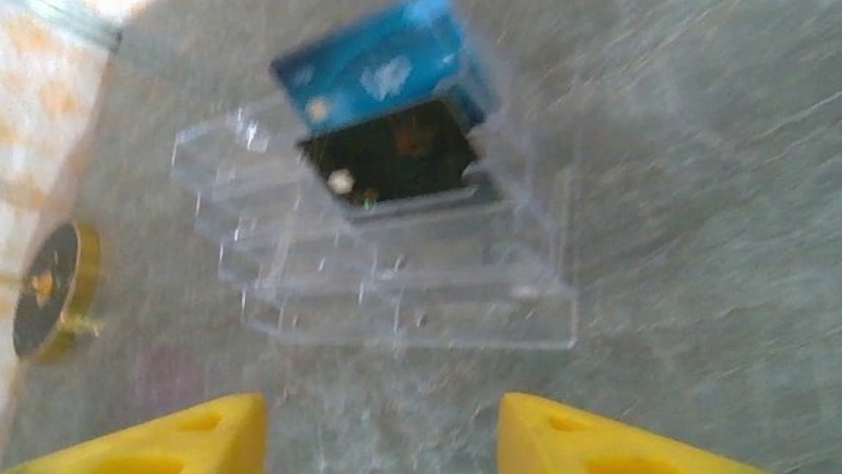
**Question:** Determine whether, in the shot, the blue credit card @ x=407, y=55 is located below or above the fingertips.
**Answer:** Above.

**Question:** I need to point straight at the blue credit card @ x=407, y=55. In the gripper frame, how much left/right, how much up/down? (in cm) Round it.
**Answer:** Right 1 cm, up 3 cm.

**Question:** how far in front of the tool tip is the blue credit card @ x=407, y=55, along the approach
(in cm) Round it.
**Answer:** 15 cm.

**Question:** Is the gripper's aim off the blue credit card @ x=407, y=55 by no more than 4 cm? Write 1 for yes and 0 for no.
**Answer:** 1

